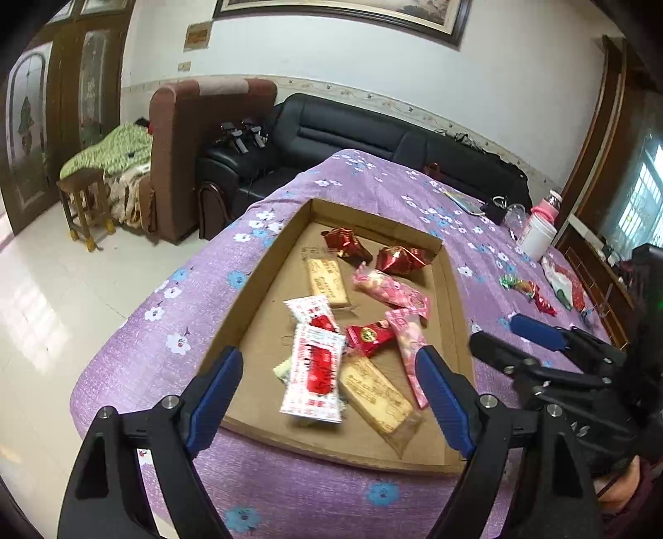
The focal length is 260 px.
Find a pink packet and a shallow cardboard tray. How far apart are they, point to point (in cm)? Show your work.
Pink packet: at (376, 283), depth ≈ 27.3 cm
Shallow cardboard tray: at (259, 324), depth ≈ 22.0 cm
Difference across the image ≈ 11.9 cm
Depth difference = 27.3 - 22.0 = 5.3 cm
Distance = √(difference across the image² + depth difference²) = √(11.9² + 5.3²) = 13.0 cm
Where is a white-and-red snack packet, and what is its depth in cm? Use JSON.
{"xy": [311, 394], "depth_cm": 15.2}
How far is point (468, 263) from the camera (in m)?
0.393
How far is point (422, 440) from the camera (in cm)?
16.9
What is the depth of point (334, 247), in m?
0.307
